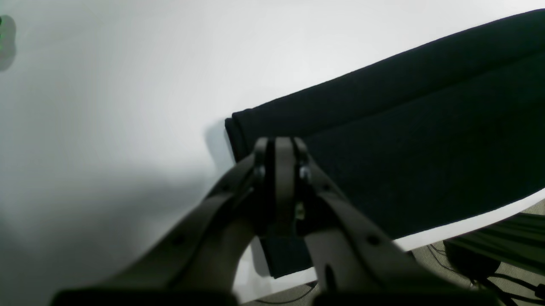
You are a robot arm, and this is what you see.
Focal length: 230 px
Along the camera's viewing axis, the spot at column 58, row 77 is twenty-four centimetres out.
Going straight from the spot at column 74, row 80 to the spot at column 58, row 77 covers two centimetres.
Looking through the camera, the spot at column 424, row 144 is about twenty-two centimetres away.
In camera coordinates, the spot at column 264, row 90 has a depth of twenty-three centimetres.
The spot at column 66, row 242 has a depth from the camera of twenty-four centimetres.
